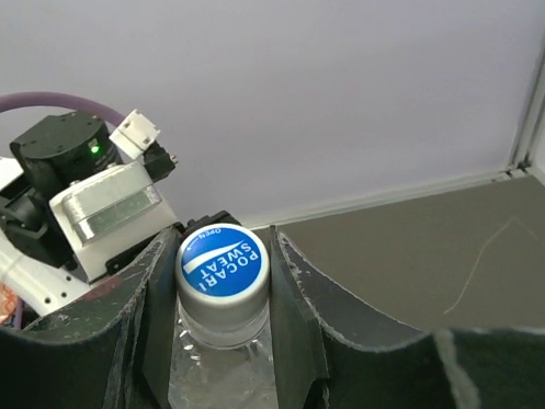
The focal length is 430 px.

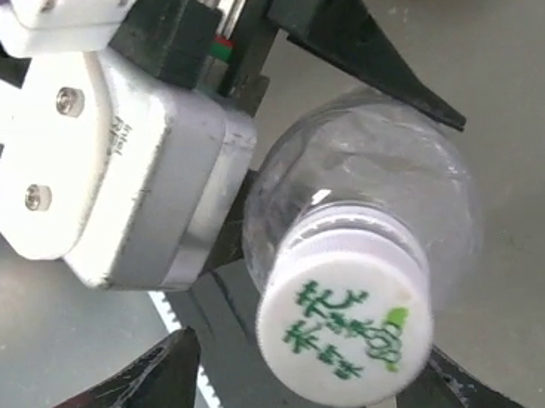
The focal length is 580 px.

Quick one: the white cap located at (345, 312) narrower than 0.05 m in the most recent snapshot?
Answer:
yes
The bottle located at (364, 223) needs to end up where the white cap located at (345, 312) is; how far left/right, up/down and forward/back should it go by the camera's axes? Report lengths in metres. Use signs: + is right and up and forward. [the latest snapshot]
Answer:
(-0.004, -0.015, -0.013)
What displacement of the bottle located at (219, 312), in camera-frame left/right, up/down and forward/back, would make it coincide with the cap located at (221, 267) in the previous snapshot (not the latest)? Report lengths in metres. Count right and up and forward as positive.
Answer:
(+0.001, +0.012, +0.003)
